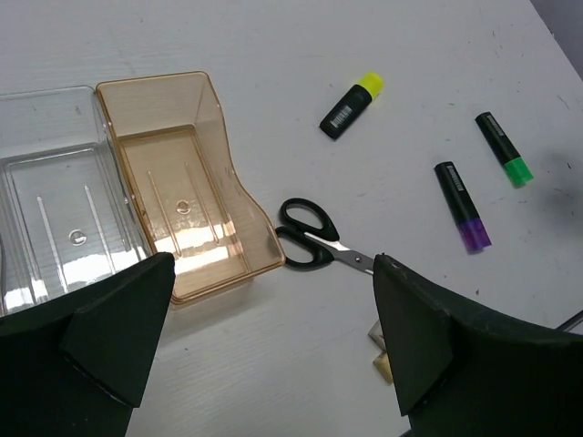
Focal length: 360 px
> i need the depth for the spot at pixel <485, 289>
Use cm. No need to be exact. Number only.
38
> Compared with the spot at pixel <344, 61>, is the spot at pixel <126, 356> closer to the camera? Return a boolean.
True
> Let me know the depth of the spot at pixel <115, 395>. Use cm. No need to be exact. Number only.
10
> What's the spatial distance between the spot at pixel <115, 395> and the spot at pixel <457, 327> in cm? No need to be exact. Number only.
9
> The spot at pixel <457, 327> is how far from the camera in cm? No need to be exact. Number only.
8
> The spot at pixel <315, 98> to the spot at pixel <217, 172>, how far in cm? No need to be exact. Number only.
15
